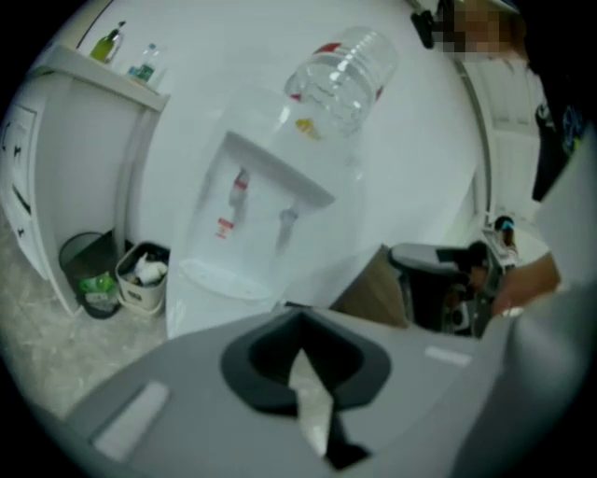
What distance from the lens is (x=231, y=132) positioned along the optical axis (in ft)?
0.652

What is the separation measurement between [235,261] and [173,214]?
0.470 metres

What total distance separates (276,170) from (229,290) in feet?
0.958

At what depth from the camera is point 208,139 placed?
19.5cm

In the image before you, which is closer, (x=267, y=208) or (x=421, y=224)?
(x=267, y=208)

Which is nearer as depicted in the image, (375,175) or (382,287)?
(375,175)

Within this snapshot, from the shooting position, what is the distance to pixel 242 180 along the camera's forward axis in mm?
264

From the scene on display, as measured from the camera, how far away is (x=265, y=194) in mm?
289

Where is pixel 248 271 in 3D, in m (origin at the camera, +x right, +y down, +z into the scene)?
(-0.135, 0.088, 0.360)

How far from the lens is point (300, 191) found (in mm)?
292

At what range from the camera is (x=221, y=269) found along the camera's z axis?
0.338 metres

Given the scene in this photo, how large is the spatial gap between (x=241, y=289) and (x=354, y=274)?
33.63 inches

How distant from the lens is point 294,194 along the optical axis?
0.295 metres

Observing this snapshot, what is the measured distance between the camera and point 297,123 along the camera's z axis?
0.215 meters

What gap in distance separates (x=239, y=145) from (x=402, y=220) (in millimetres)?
1062

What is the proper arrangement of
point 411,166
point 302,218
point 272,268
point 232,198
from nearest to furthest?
1. point 232,198
2. point 302,218
3. point 272,268
4. point 411,166

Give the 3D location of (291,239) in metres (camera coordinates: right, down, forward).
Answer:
(-0.018, 0.002, 0.341)

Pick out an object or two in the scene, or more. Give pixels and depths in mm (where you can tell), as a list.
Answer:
- small basket [143,275]
- dispenser [243,234]: 317 mm
